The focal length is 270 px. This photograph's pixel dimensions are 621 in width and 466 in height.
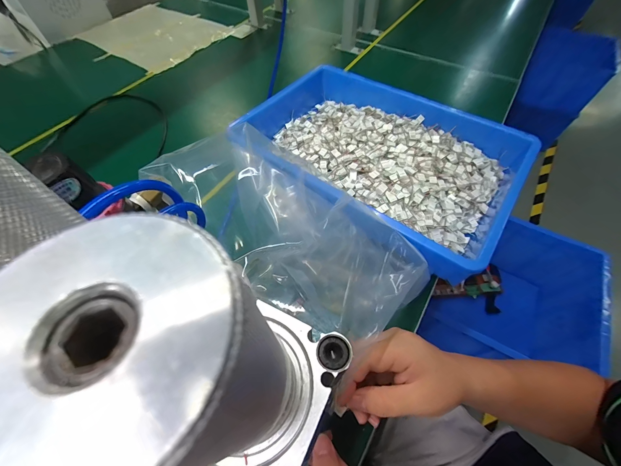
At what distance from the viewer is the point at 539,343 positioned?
0.764 meters

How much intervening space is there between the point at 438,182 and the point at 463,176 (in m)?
0.058

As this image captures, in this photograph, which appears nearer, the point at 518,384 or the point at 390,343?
the point at 390,343

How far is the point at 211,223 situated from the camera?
0.315 metres

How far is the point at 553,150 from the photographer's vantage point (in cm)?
162.4

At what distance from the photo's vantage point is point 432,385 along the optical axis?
0.235 metres

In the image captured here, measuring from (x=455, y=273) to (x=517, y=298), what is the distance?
0.810 metres

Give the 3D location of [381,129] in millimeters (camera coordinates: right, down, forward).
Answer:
(133, -194, 509)

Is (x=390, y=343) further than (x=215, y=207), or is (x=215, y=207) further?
(x=215, y=207)

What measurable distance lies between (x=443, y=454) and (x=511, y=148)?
1.574 feet

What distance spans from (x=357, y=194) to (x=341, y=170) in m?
0.064

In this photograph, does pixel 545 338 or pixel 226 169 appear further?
pixel 545 338

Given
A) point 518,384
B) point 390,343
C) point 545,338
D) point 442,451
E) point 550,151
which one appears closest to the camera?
point 390,343

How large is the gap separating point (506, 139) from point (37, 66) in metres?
1.353

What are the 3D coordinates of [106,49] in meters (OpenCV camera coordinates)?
(-0.605, -0.544, 0.800)

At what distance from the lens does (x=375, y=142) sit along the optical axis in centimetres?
49.1

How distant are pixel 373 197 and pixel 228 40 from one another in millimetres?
726

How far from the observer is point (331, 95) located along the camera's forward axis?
1.971 feet

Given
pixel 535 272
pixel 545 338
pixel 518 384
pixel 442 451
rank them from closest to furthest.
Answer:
pixel 518 384
pixel 442 451
pixel 545 338
pixel 535 272

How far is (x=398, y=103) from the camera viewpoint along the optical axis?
0.543 meters

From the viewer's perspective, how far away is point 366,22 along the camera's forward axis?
2.629 ft

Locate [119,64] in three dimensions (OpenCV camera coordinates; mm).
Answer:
(-538, -476, 761)

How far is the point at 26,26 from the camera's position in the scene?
2.589 feet
